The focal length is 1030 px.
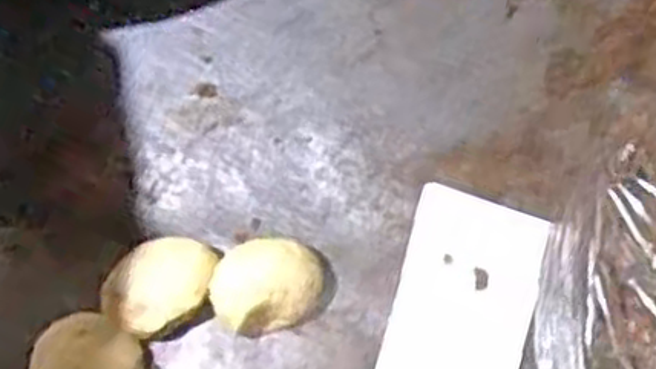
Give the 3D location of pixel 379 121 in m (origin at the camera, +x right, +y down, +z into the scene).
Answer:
(0.033, -0.041, 0.667)

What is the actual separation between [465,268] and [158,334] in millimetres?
183

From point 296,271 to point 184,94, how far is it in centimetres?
14.0

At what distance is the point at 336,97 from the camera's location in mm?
671

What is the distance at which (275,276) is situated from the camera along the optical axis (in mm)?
628

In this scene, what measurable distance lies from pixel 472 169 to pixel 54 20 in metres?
0.285

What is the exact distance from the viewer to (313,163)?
2.178 ft

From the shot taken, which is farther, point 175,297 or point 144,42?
point 144,42

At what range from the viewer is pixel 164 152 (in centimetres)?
67.4

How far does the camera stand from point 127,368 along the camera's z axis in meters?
0.619

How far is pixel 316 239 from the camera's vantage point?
0.650 m

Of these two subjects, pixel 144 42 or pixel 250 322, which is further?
pixel 144 42

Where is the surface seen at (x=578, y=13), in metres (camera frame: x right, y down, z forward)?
(0.170, -0.116, 0.680)

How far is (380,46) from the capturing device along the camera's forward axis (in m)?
0.677

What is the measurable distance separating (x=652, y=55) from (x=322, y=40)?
22.1cm

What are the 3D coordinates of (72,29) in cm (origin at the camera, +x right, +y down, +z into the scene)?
(-16.3, -10.1, 68.6)

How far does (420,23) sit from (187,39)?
0.500 feet

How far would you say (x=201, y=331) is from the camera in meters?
0.623

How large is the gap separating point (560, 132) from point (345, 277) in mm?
166

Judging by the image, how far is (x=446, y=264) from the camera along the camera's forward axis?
62.7 cm
